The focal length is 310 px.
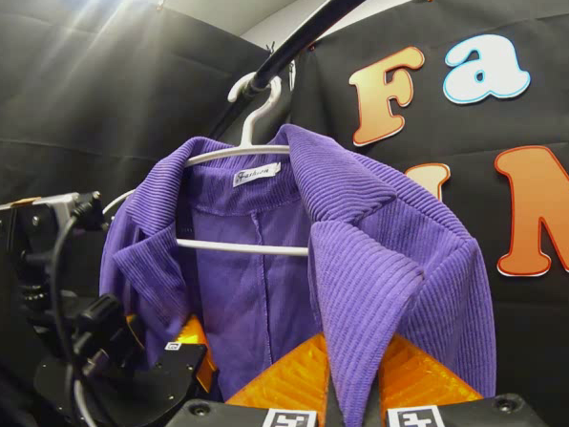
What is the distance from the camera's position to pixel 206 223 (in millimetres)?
324

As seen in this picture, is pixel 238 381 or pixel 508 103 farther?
pixel 508 103

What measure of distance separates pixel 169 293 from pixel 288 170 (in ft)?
0.595

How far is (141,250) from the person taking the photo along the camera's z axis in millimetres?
278

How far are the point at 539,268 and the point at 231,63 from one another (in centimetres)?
121.3

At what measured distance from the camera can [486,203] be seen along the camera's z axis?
0.588 meters

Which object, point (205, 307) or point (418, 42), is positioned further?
point (418, 42)

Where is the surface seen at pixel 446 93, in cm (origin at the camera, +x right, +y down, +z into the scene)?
(42.2, -36.8, 68.3)

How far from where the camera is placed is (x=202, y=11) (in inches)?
74.22

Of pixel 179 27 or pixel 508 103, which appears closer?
pixel 508 103

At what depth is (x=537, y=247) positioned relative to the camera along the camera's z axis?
484 millimetres

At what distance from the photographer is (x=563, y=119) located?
1.416ft

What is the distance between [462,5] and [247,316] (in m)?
1.098

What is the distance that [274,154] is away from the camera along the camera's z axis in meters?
0.286

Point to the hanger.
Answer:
[242,150]

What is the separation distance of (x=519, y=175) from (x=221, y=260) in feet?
2.049

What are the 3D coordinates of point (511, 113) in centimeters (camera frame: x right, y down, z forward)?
(51.8, -26.4, 53.8)

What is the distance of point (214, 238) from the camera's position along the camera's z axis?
0.319m
